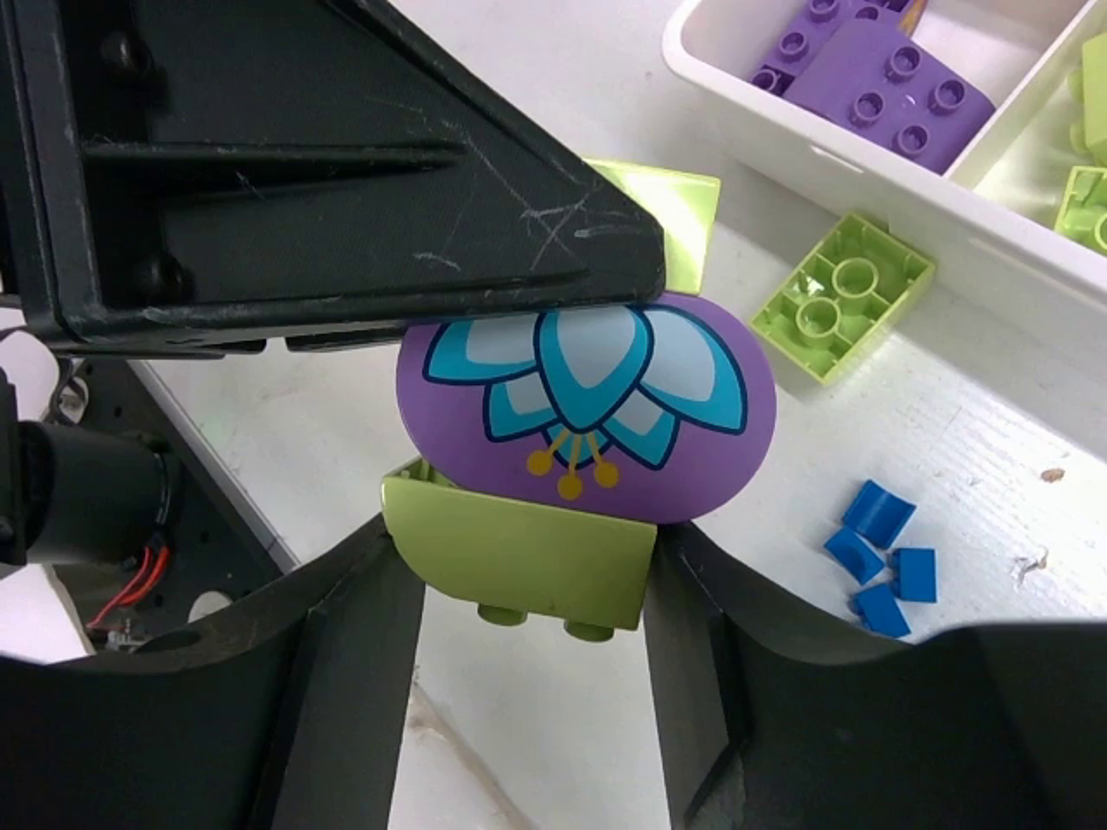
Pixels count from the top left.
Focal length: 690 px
Prompt: If this scene were split into depth-ordered layers for compositing, would the layer for the blue flower near x=590, y=379 sit below the layer for the lime green lego brick near x=862, y=277?
Response: No

Prompt: Swiping on a touchscreen showing this image from the lime green lego brick near x=862, y=277 straight over to the blue flower near x=590, y=379, would the swipe go right or left?
Response: Left

Prompt: After a horizontal flip of the image, would the lime green lego brick near x=862, y=277 sit on the right side of the blue flower near x=590, y=379?
Response: No

Prompt: If someone said the blue flower near x=590, y=379 is nearer the camera than the lime green lego brick near x=862, y=277, would they be wrong or right?
Response: Right

